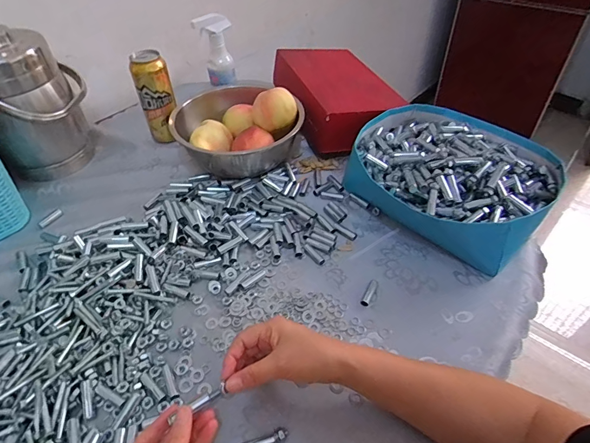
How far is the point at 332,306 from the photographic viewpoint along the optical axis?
50.7 centimetres

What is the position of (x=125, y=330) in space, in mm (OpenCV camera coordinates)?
(-212, 136, 476)

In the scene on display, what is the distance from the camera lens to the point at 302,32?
4.164ft

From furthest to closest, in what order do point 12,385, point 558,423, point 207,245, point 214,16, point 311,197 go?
point 214,16, point 311,197, point 207,245, point 12,385, point 558,423

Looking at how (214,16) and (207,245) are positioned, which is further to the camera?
(214,16)

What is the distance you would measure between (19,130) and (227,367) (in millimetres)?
570

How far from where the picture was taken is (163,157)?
74.7cm

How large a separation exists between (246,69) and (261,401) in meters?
0.977

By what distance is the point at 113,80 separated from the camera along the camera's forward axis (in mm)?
861

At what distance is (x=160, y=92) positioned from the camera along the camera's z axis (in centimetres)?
71.2

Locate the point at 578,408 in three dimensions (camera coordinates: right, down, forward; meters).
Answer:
(0.848, 0.558, 1.139)

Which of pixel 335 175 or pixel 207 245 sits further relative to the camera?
pixel 335 175

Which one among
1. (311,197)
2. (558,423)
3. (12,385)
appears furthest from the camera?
(311,197)

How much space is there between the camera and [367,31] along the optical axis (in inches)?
70.25

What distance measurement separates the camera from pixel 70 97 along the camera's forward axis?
2.257 ft

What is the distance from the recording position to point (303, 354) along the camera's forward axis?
0.370 metres

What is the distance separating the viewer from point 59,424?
15.68 inches

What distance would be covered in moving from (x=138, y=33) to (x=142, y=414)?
0.813 m

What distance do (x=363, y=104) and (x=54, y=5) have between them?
633 millimetres

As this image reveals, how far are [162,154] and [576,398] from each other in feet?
4.429

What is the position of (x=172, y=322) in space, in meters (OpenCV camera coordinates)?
(-0.159, 0.131, 0.494)

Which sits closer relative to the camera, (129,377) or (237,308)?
(129,377)

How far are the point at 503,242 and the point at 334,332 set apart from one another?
0.253 meters
